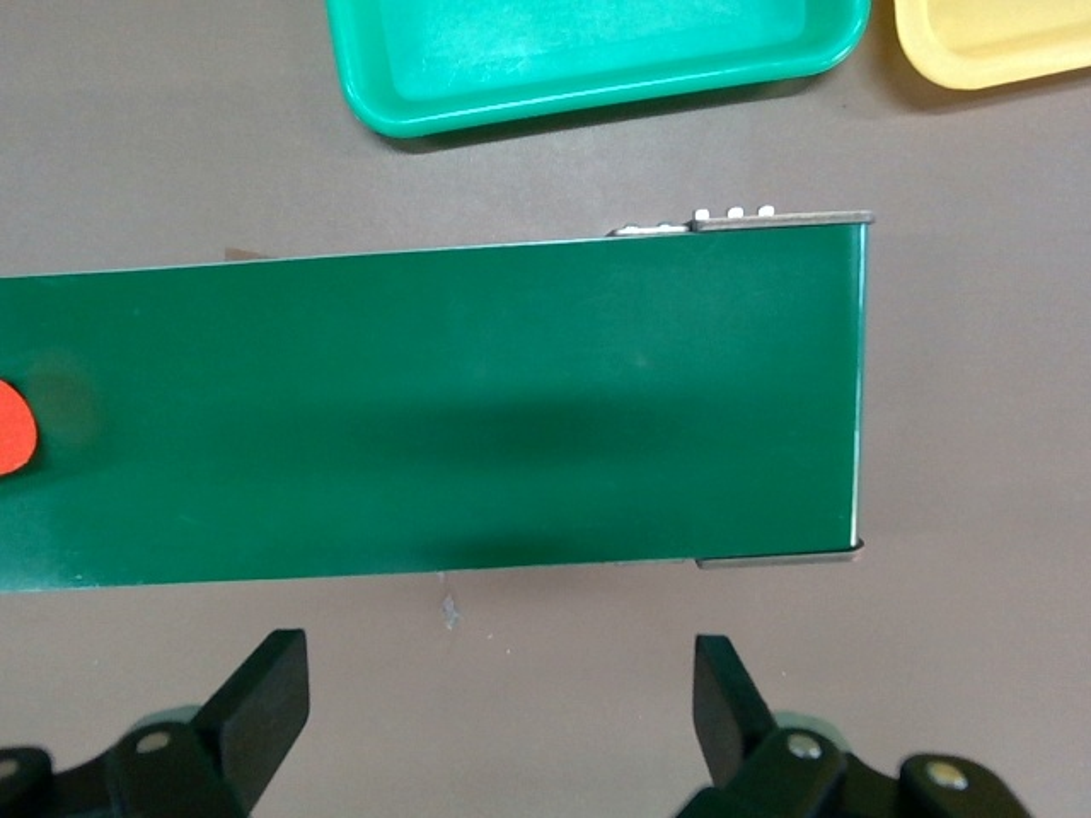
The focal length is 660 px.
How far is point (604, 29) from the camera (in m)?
0.328
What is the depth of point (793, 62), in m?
0.308
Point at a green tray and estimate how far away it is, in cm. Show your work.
Location: (600, 399)
Edge pixels: (37, 419), (860, 382)
Apparent size = √((860 - 37)² + (419 - 382)²) = 824 px
True size ≈ 37.4 cm
Depth = focal length · true size / apparent size = 660 · 37.4 / 824 = 30.0 cm
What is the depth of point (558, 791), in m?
0.416
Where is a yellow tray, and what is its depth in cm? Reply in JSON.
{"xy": [967, 43], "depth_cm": 32.3}
